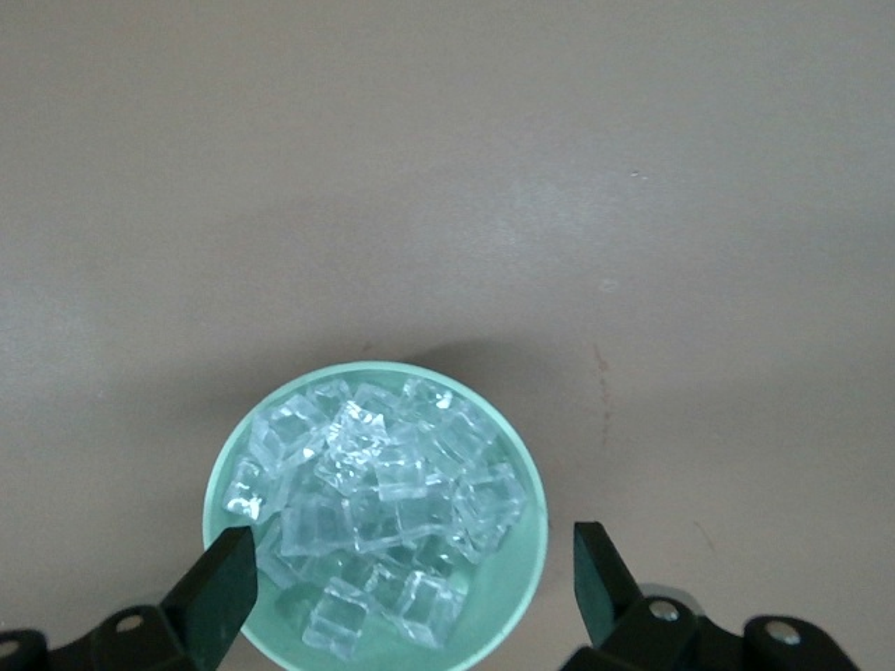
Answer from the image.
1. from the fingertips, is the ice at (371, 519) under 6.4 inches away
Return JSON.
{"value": true}
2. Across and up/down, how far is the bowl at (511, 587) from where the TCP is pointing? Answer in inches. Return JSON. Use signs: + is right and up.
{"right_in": 1.4, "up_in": -1.9}
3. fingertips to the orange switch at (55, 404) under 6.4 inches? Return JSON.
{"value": null}
